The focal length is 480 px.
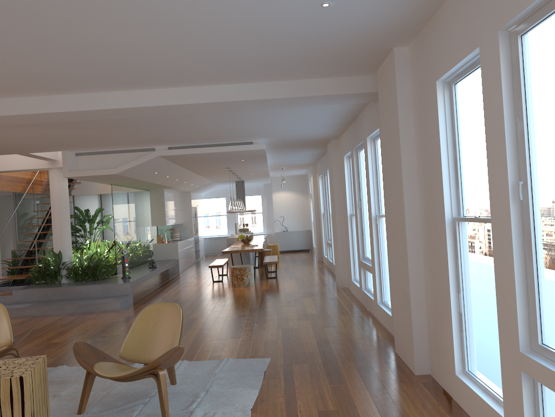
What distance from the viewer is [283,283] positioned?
9.82 meters

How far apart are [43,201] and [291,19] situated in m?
10.6

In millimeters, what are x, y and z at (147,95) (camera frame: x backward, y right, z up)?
(-4936, -1333, 1155)

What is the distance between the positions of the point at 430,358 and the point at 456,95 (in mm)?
2169

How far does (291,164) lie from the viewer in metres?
13.0

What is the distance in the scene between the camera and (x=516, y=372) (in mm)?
2557

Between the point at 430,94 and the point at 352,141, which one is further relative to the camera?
the point at 352,141

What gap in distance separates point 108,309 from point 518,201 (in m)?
7.01

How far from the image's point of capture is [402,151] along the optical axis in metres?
4.11

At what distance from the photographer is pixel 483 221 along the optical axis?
299 centimetres

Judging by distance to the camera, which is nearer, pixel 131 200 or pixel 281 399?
pixel 281 399

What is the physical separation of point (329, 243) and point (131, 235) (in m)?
4.62

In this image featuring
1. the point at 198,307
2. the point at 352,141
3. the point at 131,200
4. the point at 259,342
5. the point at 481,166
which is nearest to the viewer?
the point at 481,166

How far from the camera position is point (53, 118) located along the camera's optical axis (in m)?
5.22

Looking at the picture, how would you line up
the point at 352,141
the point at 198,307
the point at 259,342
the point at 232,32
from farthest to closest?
the point at 198,307
the point at 352,141
the point at 259,342
the point at 232,32

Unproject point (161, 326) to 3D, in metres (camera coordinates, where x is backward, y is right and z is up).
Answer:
(-4.07, -0.98, -1.00)

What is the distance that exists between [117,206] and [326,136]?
15.9 feet

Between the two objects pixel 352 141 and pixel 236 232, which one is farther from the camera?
pixel 236 232

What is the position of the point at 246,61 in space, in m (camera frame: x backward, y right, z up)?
(-4.22, -0.27, 1.29)

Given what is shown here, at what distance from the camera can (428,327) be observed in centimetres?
405

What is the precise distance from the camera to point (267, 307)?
7453 mm

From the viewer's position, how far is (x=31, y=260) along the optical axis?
32.9 ft

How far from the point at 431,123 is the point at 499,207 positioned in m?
1.22
